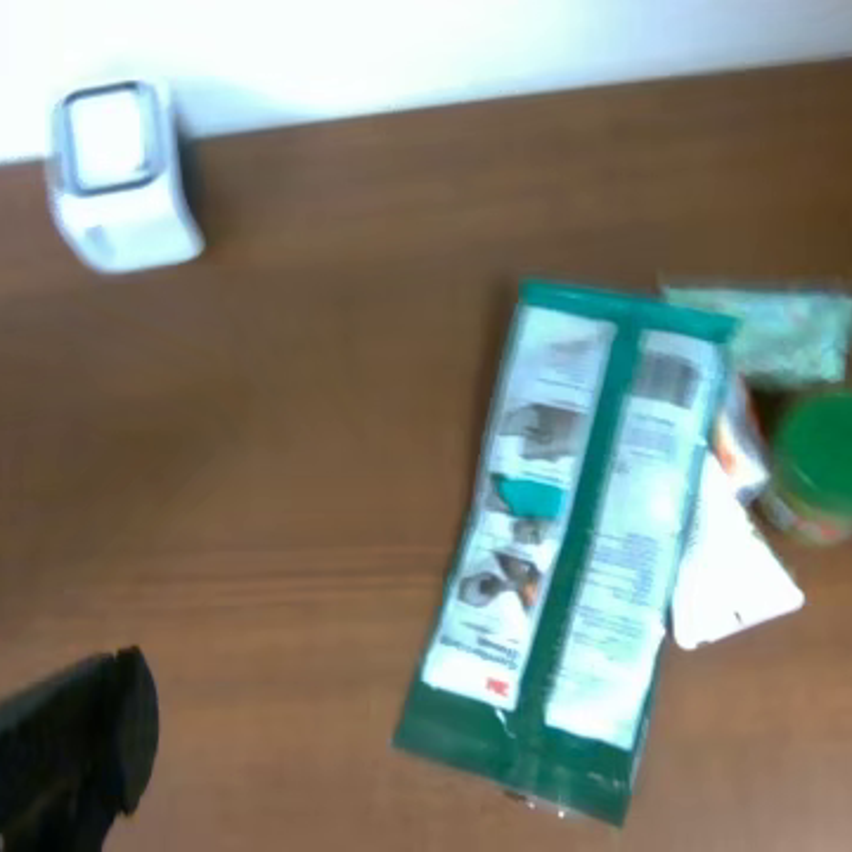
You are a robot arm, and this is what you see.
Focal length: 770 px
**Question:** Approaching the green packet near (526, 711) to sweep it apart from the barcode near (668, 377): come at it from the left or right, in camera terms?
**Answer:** Right

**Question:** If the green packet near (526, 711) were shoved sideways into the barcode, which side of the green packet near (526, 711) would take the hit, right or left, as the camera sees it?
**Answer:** Right

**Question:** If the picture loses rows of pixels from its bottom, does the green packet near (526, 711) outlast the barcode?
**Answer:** No

